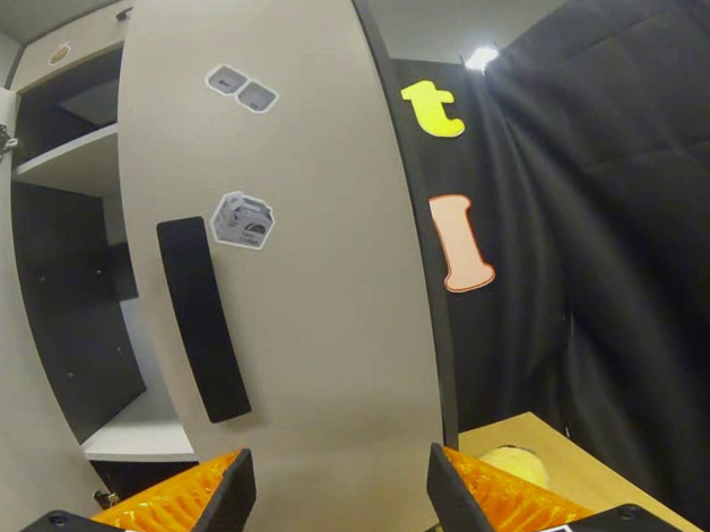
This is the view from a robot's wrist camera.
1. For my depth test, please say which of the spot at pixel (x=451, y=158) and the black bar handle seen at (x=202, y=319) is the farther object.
The spot at pixel (x=451, y=158) lies farther out.
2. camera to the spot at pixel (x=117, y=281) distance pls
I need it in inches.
Approximately 24.4in.
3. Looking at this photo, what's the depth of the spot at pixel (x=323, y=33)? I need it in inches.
Estimated at 12.0in.
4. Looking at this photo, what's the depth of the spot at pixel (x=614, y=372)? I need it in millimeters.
795mm.
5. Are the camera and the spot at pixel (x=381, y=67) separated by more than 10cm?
Yes.
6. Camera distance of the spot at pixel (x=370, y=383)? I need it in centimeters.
Its depth is about 31.1cm.
